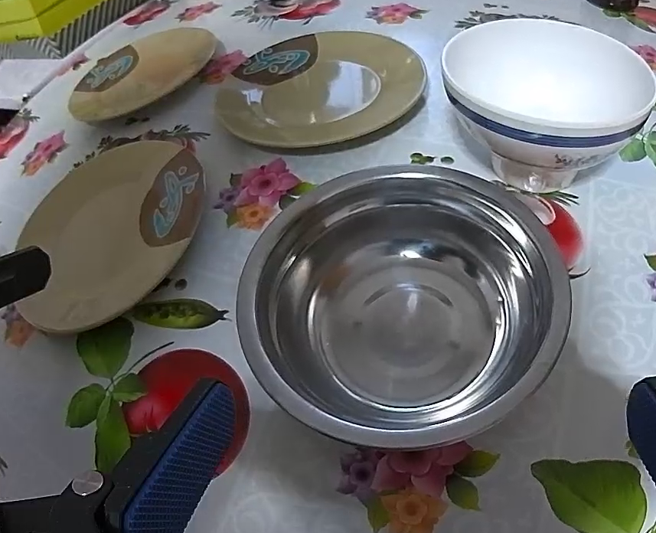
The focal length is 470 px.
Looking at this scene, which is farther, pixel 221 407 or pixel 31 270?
pixel 31 270

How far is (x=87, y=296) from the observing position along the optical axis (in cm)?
25.1

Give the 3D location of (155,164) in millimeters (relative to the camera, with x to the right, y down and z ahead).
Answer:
(-120, -67, 301)

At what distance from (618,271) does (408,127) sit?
16.0 centimetres

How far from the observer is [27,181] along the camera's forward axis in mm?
345

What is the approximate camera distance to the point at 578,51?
0.730ft

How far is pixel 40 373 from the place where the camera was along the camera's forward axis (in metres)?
0.231

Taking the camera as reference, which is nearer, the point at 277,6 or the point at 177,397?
the point at 177,397

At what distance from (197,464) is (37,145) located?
1.337 ft

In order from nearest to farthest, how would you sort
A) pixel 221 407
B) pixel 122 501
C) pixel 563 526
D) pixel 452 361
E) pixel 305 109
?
pixel 122 501 → pixel 221 407 → pixel 563 526 → pixel 452 361 → pixel 305 109

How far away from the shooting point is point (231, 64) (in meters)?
0.386

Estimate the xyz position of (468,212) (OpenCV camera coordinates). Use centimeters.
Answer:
(6.2, -2.4, 20.2)

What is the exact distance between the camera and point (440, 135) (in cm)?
28.4

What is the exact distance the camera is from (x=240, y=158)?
301 millimetres

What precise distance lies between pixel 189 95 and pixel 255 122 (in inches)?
4.07

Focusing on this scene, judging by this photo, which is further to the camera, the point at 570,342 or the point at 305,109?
the point at 305,109

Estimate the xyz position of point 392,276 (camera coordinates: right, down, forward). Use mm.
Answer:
(31, 5, 224)

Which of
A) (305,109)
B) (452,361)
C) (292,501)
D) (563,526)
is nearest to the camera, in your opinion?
(563,526)

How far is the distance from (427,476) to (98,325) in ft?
0.578

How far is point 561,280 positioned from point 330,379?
0.337 ft

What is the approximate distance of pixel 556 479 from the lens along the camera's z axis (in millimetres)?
155

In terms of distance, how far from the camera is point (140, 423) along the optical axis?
20.5cm

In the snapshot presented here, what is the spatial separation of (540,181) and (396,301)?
10.3 cm
